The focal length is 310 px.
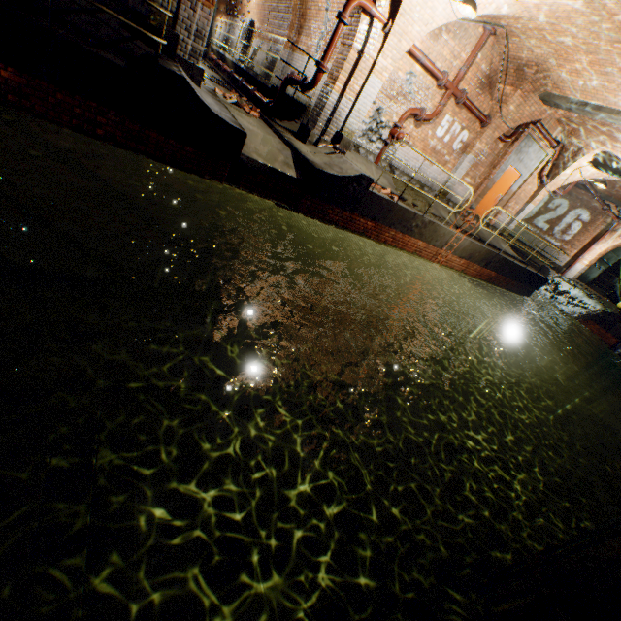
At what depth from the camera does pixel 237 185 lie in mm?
6996

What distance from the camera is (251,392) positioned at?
26.0 feet

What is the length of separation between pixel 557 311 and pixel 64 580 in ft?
77.9

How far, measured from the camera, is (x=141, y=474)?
18.0 ft

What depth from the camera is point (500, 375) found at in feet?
54.6

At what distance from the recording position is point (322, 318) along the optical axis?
1068 cm

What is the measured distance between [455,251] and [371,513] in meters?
8.70

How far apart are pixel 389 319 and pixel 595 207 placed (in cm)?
1773

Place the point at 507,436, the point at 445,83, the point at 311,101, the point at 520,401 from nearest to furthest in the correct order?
the point at 445,83, the point at 311,101, the point at 507,436, the point at 520,401

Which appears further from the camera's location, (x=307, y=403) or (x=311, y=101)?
(x=311, y=101)

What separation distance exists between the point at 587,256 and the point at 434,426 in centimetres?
1767

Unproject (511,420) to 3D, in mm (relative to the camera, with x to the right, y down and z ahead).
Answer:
(8830, 4830, 13617)

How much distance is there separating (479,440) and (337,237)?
9.31 m

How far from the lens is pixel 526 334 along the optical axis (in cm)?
2005

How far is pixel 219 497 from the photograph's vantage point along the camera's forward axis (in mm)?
5898

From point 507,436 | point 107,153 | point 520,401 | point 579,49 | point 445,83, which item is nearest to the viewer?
point 107,153

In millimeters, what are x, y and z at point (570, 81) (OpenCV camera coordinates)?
(6877, -6080, 8227)

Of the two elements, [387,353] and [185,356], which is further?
[387,353]

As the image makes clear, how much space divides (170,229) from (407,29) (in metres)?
7.51

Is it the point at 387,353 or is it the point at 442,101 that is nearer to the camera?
the point at 442,101

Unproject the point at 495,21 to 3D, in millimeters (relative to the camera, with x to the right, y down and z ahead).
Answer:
(4846, -7568, 8141)

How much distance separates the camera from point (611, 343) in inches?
654

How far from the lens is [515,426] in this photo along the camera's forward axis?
43.9 feet
